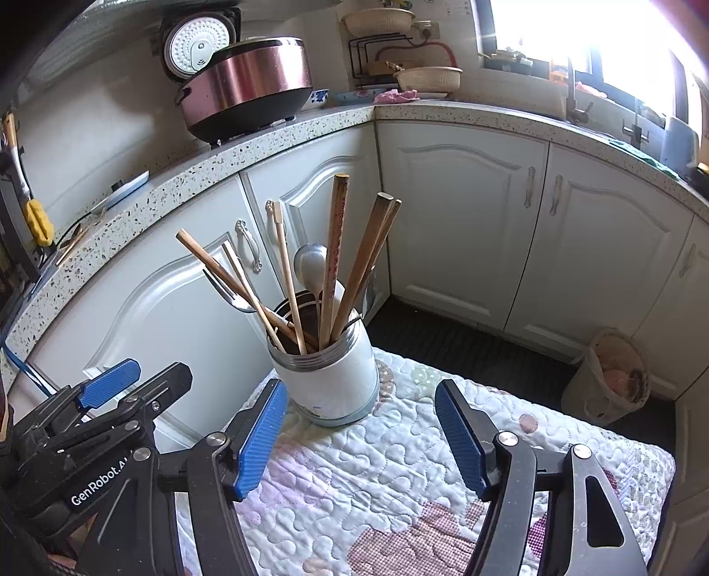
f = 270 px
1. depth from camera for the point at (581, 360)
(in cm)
63.8 cm.
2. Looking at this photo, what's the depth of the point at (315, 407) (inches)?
10.2 in.
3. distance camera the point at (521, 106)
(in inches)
26.6 in.
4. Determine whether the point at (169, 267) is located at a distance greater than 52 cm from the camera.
No.
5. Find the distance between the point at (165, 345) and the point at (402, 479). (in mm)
385 mm.
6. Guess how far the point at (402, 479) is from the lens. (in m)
0.236 m.
